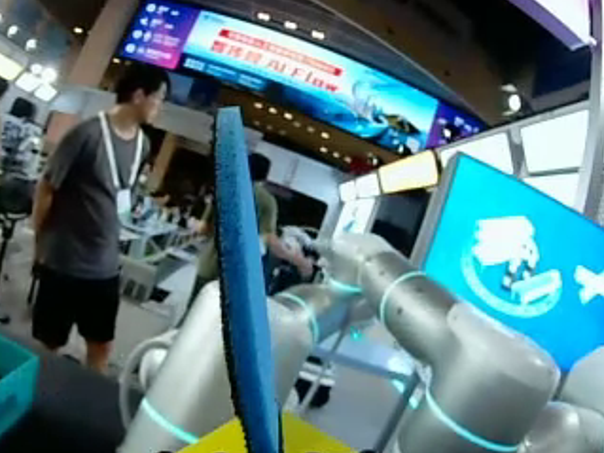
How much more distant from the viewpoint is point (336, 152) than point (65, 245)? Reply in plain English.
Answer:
Along the depth axis, point (336, 152) lies beyond point (65, 245) by 5.74 m.
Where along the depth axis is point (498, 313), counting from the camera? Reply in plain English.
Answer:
The camera is separated from point (498, 313) by 1.45 m.
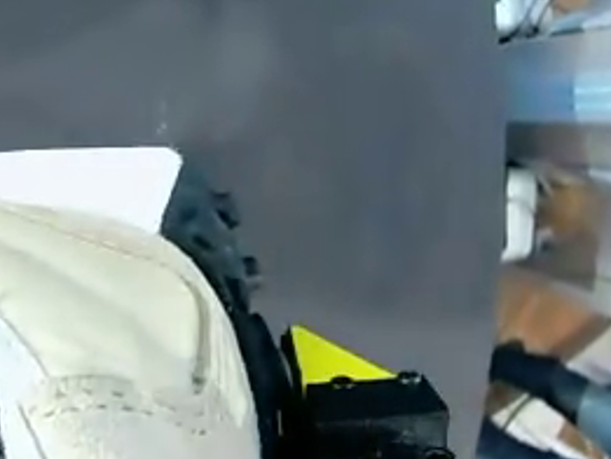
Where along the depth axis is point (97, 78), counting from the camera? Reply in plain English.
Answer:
The camera is separated from point (97, 78) by 0.34 m.
